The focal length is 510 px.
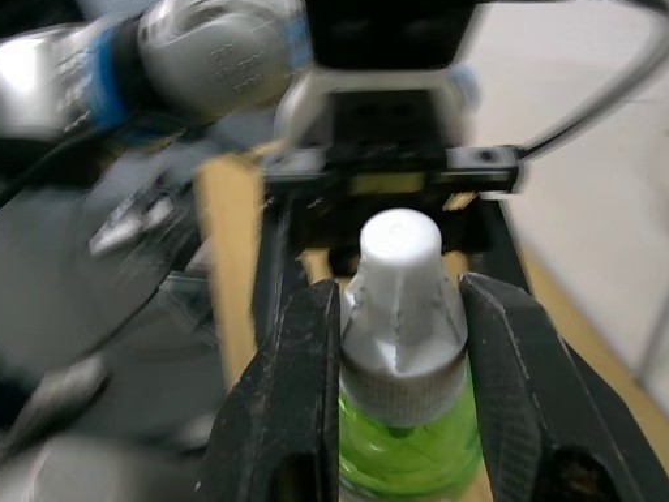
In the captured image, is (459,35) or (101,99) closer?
(459,35)

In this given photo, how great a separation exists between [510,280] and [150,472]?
1.318ft

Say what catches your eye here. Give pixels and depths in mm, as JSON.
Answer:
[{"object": "white cap", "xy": [397, 282], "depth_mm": 83}]

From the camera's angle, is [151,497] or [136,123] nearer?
[136,123]

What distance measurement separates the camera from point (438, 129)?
0.15 m

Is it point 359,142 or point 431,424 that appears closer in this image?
point 431,424

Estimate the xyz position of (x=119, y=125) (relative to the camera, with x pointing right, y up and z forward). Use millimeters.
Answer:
(-107, 62, 257)

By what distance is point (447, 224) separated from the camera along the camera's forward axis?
15.7 centimetres

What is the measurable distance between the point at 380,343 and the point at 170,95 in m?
0.20

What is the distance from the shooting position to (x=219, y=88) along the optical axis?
23.7 centimetres

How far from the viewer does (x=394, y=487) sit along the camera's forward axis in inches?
4.23

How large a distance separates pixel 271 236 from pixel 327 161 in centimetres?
2.8

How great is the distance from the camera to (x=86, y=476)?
1.315 ft

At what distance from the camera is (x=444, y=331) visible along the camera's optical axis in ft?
0.29

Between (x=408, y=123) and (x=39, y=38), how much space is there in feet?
0.70

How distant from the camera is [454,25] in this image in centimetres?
12.7

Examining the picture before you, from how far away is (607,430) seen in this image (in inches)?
2.38

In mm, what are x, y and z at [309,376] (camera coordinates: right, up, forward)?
(-3, -16, 67)
